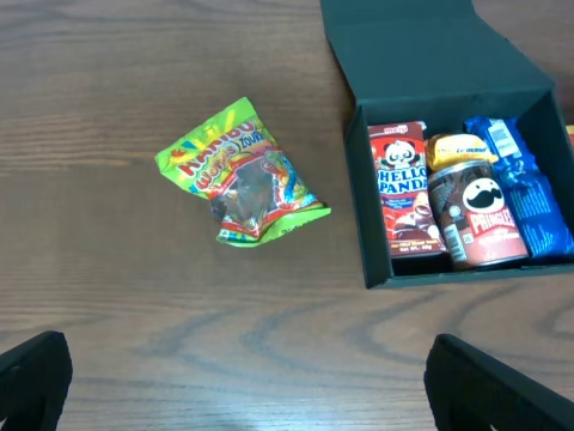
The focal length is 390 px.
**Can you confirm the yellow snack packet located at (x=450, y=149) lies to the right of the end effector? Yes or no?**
yes

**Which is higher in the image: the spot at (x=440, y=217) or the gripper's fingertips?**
In the image, the spot at (x=440, y=217) appears higher than the gripper's fingertips.

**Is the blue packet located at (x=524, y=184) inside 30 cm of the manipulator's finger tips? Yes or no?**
no

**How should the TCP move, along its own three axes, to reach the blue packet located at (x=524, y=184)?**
The hand-frame displacement from the fingertips to the blue packet located at (x=524, y=184) is 28.5 cm to the right, 7.2 cm down and 29.4 cm forward.

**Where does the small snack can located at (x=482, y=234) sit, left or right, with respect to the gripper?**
Looks like right.

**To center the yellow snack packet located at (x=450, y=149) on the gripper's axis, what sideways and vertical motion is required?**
It's 21.4 cm to the right and 4.2 cm down.

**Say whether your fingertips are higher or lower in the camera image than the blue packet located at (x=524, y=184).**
In the camera image, the fingertips appear lower than the blue packet located at (x=524, y=184).

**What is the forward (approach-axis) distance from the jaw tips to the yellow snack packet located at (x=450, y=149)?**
Something like 31.9 cm.

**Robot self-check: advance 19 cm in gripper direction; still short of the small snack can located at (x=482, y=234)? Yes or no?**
yes

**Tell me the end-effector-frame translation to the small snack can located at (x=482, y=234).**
The TCP reaches the small snack can located at (x=482, y=234) after a tool-frame translation of 22.4 cm to the right, 10.3 cm down and 24.7 cm forward.

